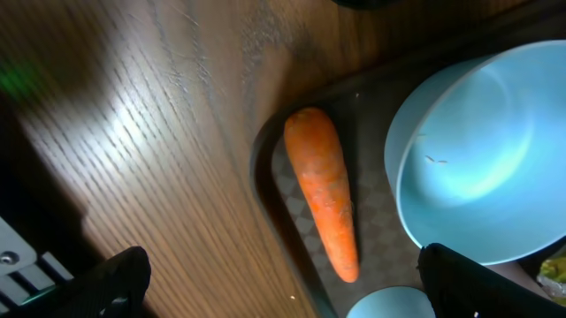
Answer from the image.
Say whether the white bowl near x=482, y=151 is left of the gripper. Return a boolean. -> false
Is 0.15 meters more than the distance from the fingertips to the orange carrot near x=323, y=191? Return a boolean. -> true
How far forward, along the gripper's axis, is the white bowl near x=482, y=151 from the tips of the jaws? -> 9.8 centimeters
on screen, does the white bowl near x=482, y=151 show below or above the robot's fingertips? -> above
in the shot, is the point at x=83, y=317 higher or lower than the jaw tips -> lower
